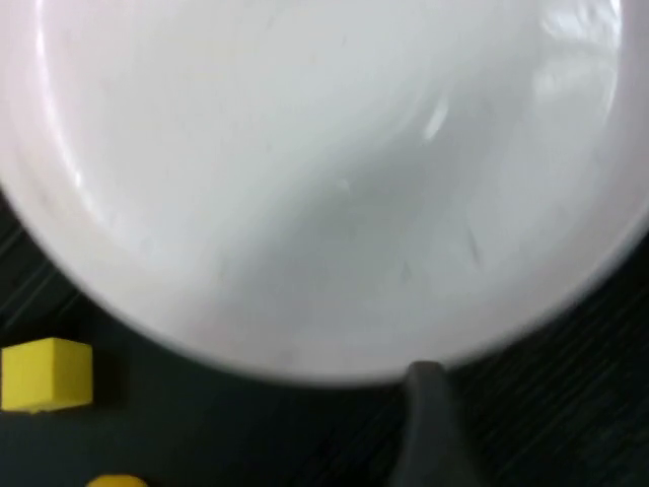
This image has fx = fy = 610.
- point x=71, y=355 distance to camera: 36.5 cm
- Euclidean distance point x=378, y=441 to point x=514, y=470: 6.8 cm
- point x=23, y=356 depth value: 35.8 cm
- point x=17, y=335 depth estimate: 40.5 cm
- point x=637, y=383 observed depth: 29.5 cm
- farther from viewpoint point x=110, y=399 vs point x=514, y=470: point x=110, y=399
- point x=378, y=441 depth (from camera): 32.2 cm
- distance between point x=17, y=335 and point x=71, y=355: 6.5 cm
